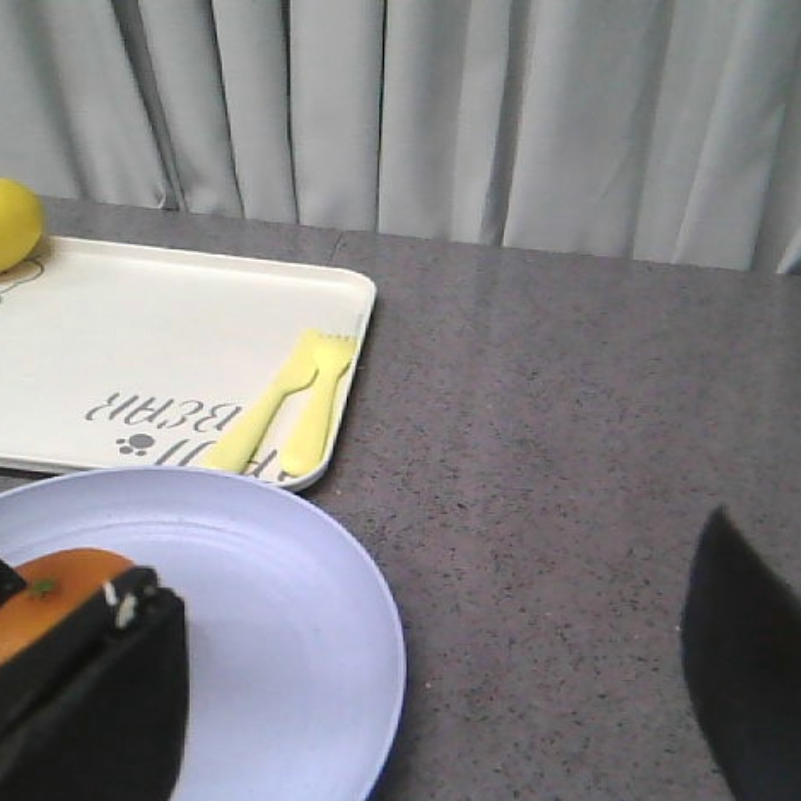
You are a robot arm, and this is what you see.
[request] In this image, how far are the gripper's fingertips from the orange located at column 62, row 579?
[reply] 22.7 cm
